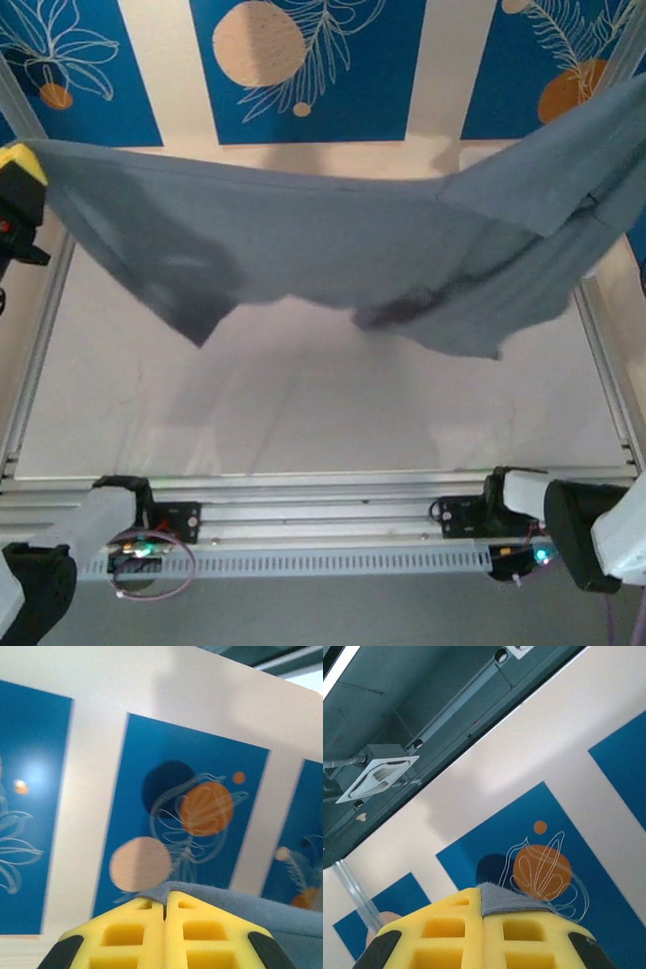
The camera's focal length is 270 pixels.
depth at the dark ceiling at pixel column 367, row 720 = 350.2 cm
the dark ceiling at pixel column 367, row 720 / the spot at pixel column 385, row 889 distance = 317.4 cm
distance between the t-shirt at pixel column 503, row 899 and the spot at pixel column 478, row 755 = 66.5 cm
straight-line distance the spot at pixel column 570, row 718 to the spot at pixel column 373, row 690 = 318.5 cm
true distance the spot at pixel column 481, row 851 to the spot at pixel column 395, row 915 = 45.5 cm
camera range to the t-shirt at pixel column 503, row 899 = 8.2 cm
